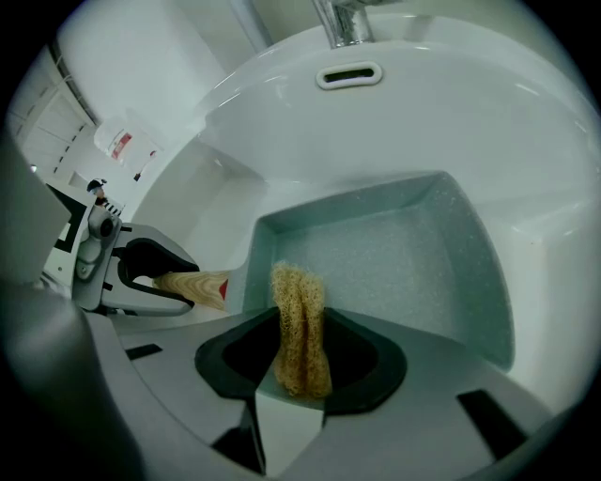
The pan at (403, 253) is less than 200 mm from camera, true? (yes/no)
Yes.
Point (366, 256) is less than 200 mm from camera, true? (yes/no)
Yes.
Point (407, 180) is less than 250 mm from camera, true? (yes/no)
Yes.
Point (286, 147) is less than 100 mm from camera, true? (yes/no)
No.
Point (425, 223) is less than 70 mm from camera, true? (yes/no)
No.
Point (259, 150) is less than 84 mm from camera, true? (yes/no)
No.
